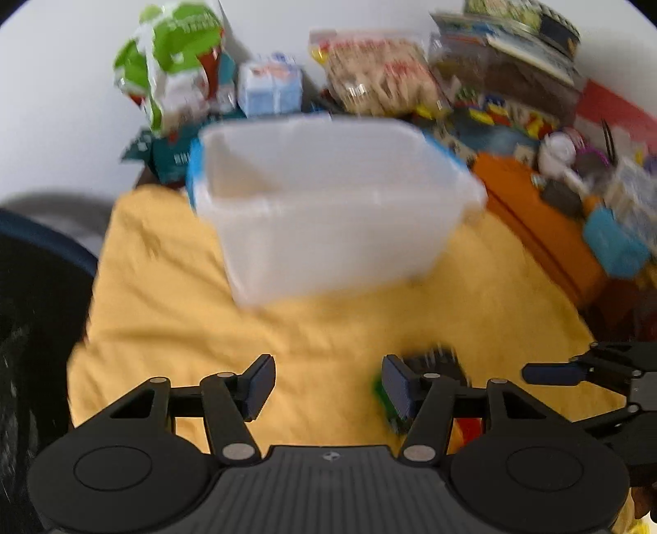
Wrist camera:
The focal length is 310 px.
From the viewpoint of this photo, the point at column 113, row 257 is 31.3 cm away.
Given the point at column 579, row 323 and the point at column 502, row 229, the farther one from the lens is the point at column 502, row 229.
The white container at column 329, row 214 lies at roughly 23.6 cm from the camera.
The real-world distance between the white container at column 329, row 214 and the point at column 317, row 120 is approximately 17.8 cm.
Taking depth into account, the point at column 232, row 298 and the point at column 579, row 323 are 46.1 cm apart.
